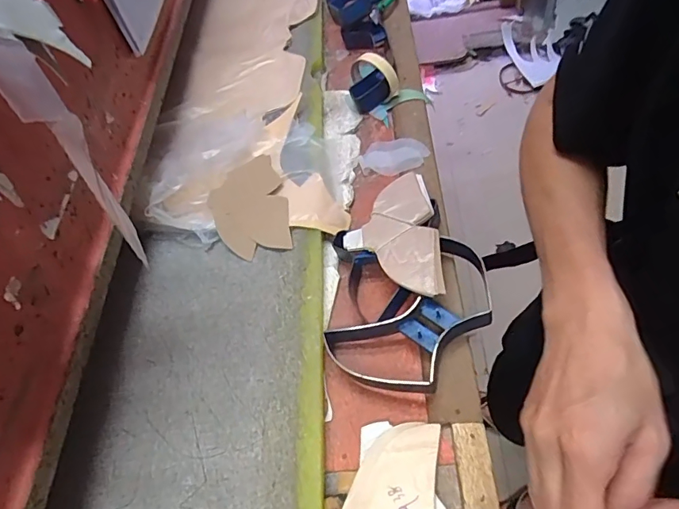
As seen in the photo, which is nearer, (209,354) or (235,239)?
(209,354)

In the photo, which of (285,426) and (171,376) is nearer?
(285,426)

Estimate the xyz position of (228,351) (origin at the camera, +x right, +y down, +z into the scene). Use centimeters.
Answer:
(-12.9, 11.3, 54.0)

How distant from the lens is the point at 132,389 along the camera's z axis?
527 millimetres

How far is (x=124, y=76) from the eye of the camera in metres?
0.62

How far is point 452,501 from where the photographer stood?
44.4 centimetres

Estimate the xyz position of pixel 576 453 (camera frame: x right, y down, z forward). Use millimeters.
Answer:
(133, 112, 261)

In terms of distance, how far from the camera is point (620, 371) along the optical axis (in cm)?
27.8

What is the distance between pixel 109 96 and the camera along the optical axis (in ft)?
1.95

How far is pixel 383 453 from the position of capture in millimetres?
464

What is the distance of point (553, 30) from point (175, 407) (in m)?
2.48

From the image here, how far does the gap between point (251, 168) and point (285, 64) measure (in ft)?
0.89

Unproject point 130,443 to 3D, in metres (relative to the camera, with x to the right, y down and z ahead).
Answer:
(-0.221, 0.200, 0.491)

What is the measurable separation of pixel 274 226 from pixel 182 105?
0.33 metres

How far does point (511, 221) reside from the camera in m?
1.71

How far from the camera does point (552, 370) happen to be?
303 mm

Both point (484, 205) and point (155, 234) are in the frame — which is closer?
point (155, 234)

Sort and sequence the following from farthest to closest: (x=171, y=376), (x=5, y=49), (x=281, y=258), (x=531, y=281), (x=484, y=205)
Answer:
1. (x=484, y=205)
2. (x=531, y=281)
3. (x=281, y=258)
4. (x=171, y=376)
5. (x=5, y=49)

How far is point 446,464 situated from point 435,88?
2092mm

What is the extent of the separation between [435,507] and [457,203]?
4.913ft

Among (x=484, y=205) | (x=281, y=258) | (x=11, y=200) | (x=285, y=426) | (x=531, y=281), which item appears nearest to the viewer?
(x=11, y=200)

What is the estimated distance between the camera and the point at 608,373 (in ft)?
0.92

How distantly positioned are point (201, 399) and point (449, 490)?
0.896 ft
